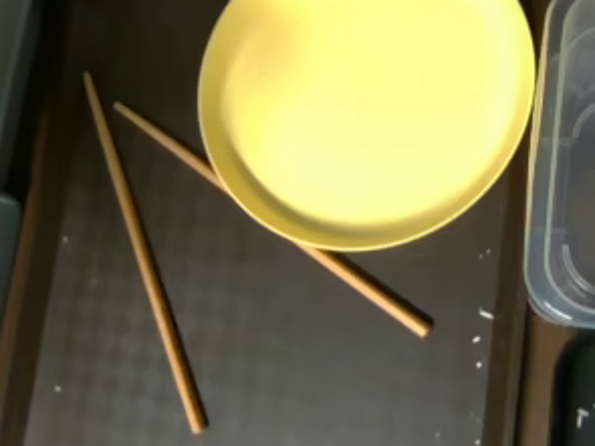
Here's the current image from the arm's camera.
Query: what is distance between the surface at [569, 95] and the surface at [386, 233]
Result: approximately 11.6 cm
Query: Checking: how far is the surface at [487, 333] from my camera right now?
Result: approximately 33.4 cm
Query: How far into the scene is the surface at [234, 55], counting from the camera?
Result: approximately 38.8 cm
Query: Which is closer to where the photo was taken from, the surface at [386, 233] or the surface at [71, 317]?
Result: the surface at [386, 233]
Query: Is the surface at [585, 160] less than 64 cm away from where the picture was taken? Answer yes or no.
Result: yes
